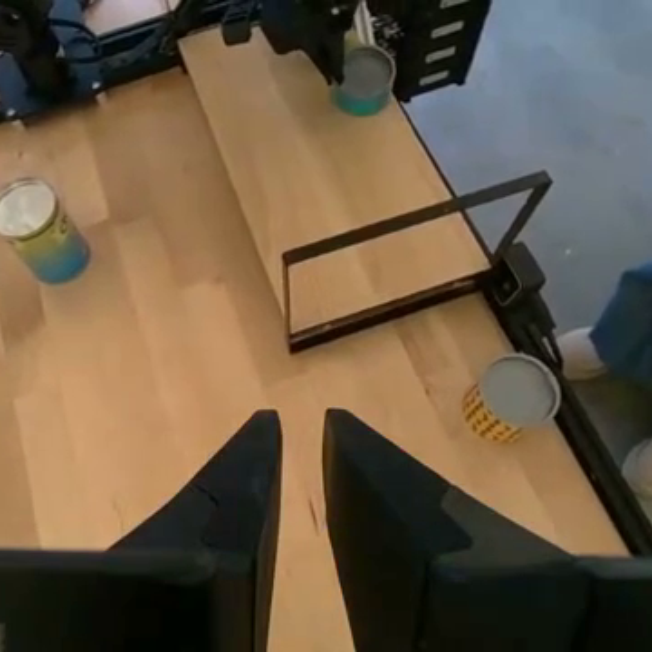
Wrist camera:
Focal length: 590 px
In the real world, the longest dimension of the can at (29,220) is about 110 millimeters.
